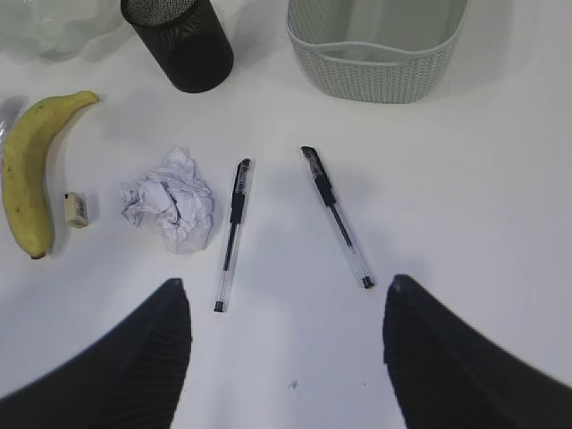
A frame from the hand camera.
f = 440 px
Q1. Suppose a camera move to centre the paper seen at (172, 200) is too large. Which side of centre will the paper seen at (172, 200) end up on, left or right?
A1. right

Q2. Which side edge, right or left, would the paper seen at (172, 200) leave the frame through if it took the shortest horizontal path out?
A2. left

